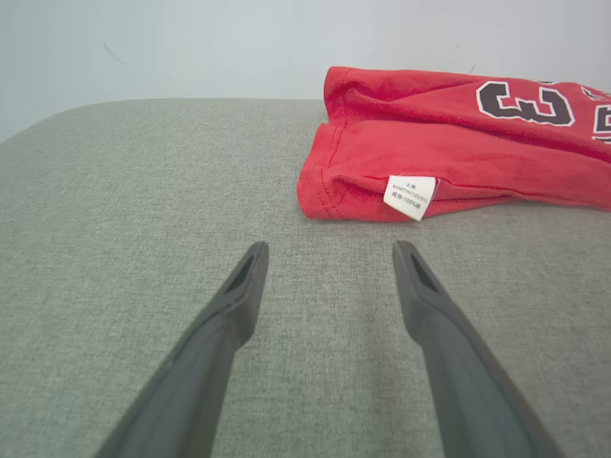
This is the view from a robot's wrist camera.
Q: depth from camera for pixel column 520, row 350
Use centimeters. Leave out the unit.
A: 12.8
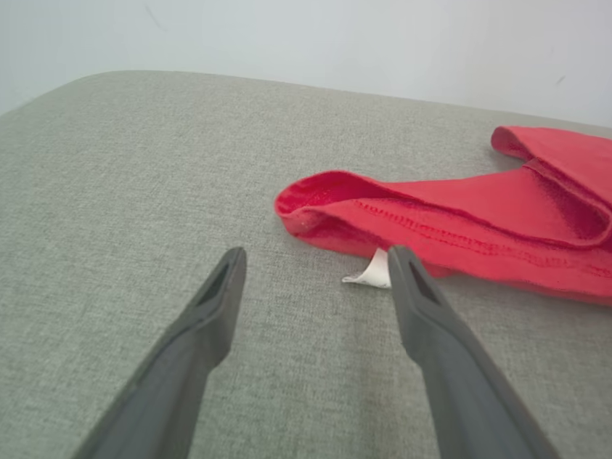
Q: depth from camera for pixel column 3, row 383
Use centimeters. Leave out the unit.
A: 12.9
